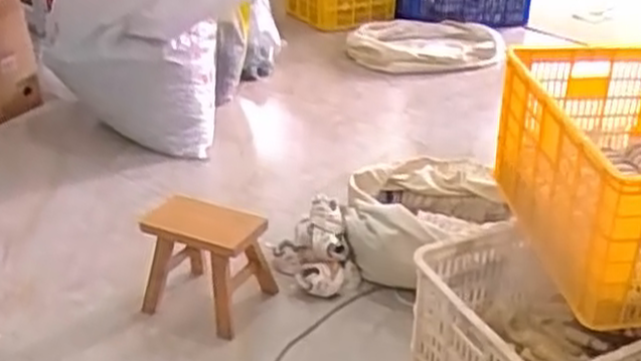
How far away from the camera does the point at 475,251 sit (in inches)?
65.19

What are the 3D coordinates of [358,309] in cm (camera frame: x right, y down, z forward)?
(9.2, 30.9, 190.7)

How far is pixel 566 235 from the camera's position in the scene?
1.531 m

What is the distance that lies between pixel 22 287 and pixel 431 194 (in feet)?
3.471

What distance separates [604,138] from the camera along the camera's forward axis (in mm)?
1766

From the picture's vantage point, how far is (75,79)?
2.804 meters

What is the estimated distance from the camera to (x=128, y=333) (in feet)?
5.978

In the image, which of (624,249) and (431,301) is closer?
(624,249)

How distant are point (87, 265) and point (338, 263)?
25.37 inches

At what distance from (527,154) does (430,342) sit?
0.447 m

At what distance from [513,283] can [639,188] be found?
1.577 ft

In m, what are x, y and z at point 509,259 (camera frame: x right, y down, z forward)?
(0.394, 0.165, 1.629)

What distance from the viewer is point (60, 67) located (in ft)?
9.281

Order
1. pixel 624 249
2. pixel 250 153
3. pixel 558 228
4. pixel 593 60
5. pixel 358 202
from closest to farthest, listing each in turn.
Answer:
pixel 624 249
pixel 558 228
pixel 593 60
pixel 358 202
pixel 250 153

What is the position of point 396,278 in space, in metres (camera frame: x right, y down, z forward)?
(0.186, 0.238, 1.928)

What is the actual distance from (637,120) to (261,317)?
0.997m

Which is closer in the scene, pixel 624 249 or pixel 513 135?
pixel 624 249

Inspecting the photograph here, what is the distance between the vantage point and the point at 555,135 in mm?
1436

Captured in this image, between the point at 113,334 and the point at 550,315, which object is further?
the point at 113,334

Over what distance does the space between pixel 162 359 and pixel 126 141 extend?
114.8 centimetres

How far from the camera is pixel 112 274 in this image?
2013mm

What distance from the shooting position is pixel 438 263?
62.23 inches

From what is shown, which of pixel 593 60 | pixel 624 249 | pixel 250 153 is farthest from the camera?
pixel 250 153
